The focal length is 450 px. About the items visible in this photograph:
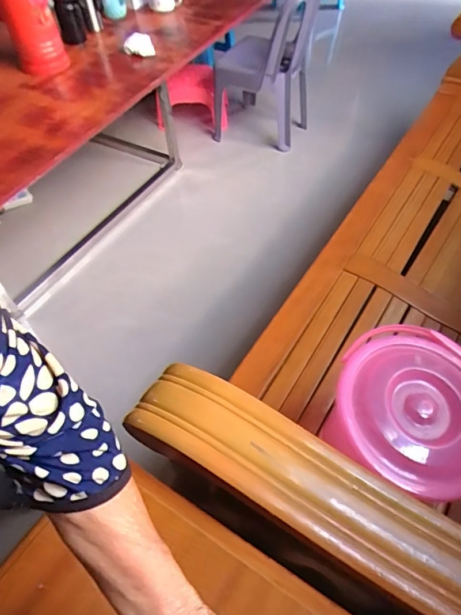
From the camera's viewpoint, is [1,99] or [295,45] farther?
[295,45]

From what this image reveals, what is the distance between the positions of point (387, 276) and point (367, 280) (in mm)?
50

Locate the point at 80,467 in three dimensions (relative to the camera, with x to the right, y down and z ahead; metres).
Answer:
(-0.108, 0.117, 0.335)

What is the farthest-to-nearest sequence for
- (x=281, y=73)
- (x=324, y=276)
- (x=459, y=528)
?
(x=281, y=73) > (x=324, y=276) > (x=459, y=528)

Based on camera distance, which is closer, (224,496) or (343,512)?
(343,512)

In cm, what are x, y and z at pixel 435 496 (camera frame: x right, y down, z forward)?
(27.6, 25.4, 58.3)

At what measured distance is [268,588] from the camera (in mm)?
545

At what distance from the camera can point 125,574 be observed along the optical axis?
13.57 inches

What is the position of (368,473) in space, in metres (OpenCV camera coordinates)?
(0.188, 0.225, 0.596)

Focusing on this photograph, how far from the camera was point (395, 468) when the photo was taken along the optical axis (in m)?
0.61

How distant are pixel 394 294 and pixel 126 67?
43.10 inches

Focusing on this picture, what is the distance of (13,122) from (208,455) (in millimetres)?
1084

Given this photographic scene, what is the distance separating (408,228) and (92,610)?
1053 millimetres

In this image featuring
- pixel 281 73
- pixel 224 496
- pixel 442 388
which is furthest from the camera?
pixel 281 73

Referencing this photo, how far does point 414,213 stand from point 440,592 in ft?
3.10

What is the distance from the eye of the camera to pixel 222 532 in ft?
1.97

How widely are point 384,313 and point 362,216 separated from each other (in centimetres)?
31.5

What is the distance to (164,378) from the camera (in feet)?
2.24

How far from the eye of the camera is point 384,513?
1.857ft

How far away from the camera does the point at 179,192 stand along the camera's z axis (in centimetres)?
196.1

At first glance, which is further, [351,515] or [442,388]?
[442,388]

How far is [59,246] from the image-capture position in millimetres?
2221

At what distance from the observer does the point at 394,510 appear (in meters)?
0.56
